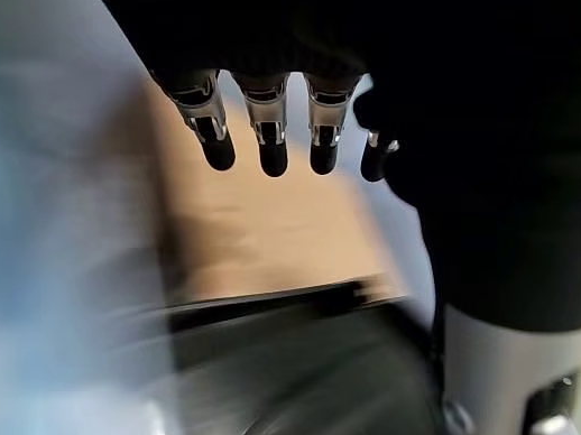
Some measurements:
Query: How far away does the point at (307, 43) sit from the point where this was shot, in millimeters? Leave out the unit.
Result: 69
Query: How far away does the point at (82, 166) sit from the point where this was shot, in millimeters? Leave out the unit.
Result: 175
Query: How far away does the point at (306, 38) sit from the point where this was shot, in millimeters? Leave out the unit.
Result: 67
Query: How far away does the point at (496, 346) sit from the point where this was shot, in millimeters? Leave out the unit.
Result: 63
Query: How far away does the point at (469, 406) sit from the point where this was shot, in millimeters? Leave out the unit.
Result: 71
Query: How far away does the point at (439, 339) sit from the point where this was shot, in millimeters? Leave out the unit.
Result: 74
